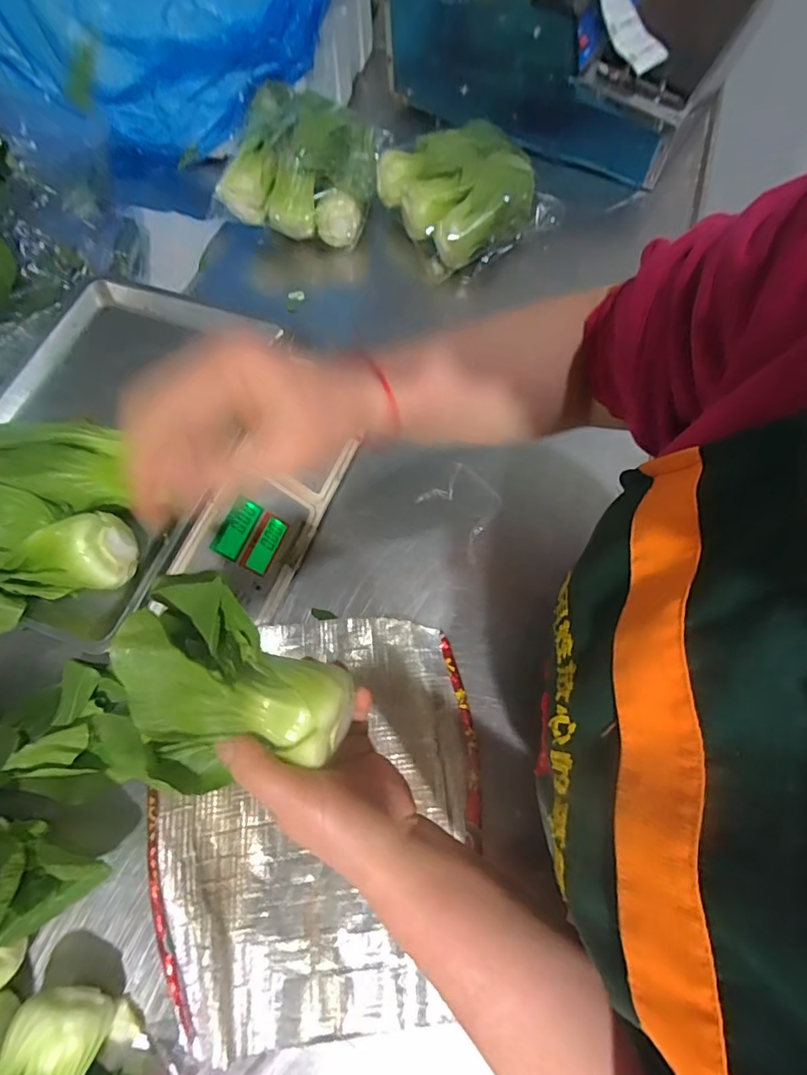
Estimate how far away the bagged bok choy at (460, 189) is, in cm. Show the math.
Edges: (386, 208), (524, 152)
Actual size ≈ 19.5 cm
Size in pixels = √((524 - 386)² + (208 - 152)²) = 149 px
Focal length ≈ 510 px
Depth = focal length × actual size / size in pixels = 510 × 19.5 / 149 = 66.7 cm
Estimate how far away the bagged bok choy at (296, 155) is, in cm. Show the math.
Edges: (238, 143), (375, 190)
Actual size ≈ 19.3 cm
Size in pixels = √((375 - 238)² + (190 - 143)²) = 145 px
Depth = focal length × actual size / size in pixels = 510 × 19.3 / 145 = 67.9 cm
